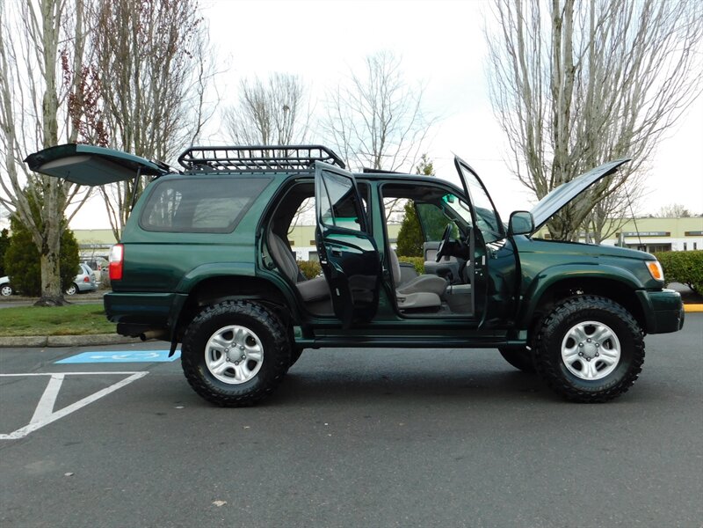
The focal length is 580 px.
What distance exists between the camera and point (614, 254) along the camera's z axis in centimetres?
492

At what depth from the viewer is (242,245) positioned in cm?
491

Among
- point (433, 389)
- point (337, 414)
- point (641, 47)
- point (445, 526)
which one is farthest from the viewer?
point (641, 47)

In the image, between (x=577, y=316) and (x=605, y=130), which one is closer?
(x=577, y=316)

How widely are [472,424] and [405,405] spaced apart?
2.44 feet

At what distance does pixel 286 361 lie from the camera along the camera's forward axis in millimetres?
4812

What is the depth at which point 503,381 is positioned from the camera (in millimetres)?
5754

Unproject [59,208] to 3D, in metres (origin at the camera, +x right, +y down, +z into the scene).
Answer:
(-6.97, -1.33, 13.95)

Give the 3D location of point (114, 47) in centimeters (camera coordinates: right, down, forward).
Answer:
(-453, -413, 1120)

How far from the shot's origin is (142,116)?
11820 mm

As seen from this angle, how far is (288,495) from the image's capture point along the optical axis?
3.04 meters

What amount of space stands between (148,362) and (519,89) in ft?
34.1

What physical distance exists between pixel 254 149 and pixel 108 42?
7.85 m

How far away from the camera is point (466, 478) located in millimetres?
3236

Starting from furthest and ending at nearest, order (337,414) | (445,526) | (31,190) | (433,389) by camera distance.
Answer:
(31,190), (433,389), (337,414), (445,526)

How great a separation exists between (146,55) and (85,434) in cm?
918

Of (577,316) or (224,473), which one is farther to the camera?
(577,316)

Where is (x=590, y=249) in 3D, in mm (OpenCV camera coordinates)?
(1999, -121, 4883)

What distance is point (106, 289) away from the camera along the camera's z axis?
27.4m

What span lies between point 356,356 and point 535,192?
27.6 feet

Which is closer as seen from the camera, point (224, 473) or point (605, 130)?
point (224, 473)

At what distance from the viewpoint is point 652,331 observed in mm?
4891

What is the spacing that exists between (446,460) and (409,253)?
15.5 meters
